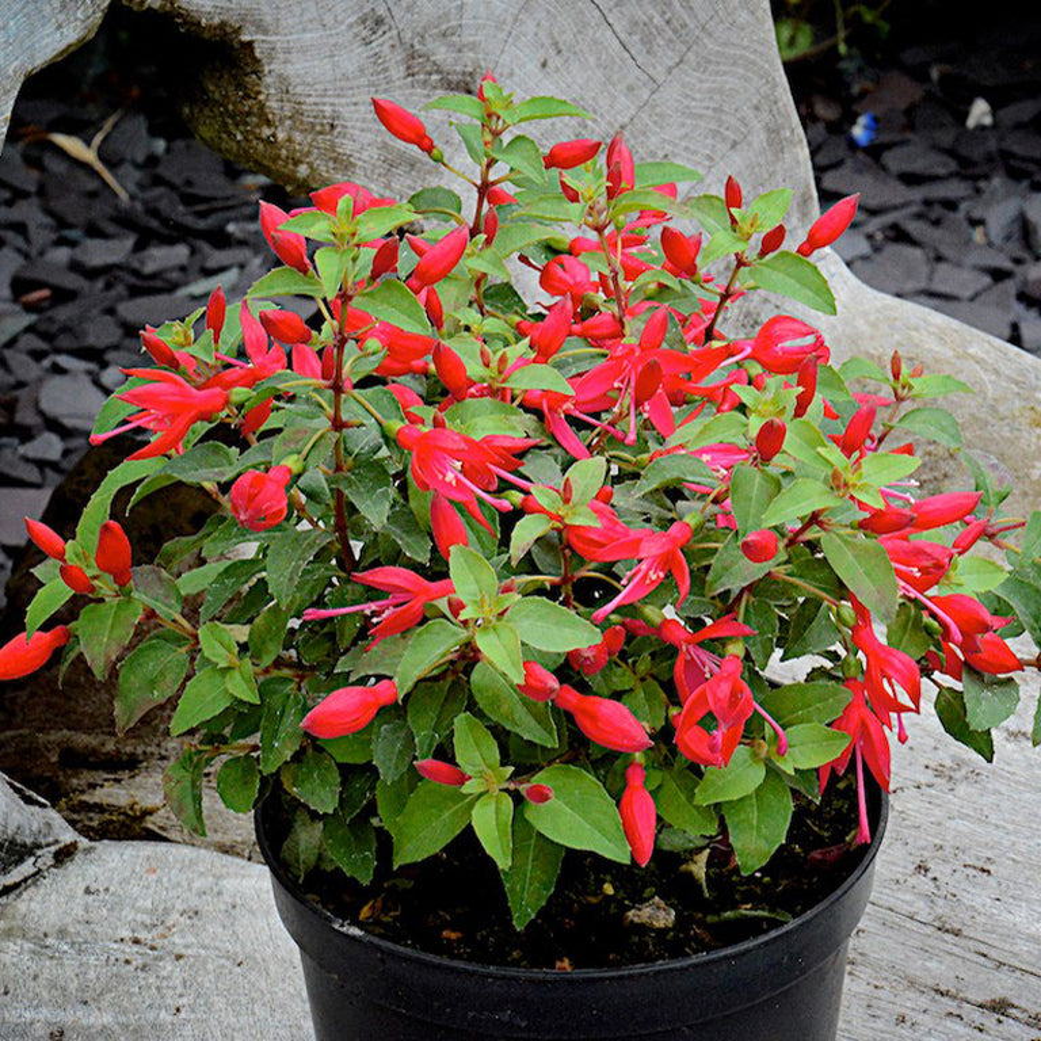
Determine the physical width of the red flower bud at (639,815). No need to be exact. approximately 1 cm
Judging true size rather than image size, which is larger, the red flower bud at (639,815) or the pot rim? the pot rim
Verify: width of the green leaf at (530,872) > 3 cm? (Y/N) N
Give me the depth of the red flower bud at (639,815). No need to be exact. approximately 58 cm
